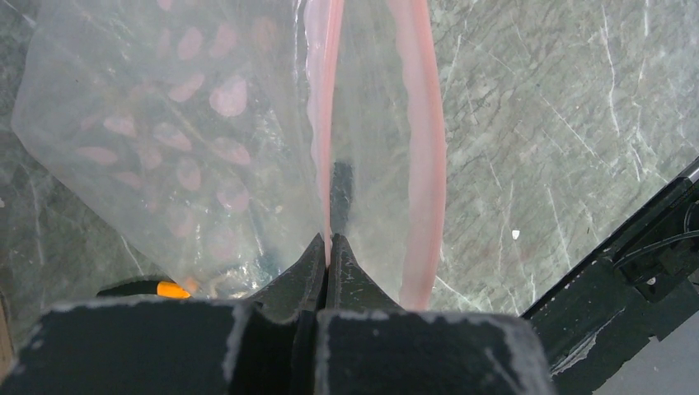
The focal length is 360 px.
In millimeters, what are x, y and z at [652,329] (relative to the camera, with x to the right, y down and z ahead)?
(334, 143, 387)

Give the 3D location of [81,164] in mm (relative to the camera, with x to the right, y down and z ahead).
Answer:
(-250, -33, 330)

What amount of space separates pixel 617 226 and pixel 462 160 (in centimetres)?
18.8

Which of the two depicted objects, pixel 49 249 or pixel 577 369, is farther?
pixel 577 369

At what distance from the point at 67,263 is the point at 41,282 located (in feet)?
0.099

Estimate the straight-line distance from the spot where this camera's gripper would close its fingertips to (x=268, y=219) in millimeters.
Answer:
211

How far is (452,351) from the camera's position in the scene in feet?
0.103

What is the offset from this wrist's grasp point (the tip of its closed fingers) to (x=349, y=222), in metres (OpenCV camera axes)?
(0.007, 0.005, 0.207)

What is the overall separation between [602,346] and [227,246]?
1.357ft

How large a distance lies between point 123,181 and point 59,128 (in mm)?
73

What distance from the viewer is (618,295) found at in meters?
0.381

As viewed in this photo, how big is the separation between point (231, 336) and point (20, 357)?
1.8 cm

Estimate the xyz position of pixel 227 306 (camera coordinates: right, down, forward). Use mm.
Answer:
(-12, 10, 34)

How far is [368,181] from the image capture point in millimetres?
360

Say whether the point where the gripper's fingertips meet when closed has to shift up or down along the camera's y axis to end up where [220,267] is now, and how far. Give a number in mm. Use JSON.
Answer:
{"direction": "down", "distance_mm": 49}

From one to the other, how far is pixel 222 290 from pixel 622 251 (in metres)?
0.417

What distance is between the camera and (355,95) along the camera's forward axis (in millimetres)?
350

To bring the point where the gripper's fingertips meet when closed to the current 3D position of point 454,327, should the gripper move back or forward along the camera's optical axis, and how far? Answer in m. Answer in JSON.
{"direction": "back", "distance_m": 0.116}

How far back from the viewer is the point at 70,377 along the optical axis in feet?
0.098

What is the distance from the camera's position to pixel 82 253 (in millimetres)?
337

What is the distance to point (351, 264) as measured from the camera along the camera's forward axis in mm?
106

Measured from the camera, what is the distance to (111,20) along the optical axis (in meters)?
0.322

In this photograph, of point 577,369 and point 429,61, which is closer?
point 429,61

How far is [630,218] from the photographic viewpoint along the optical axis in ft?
1.266
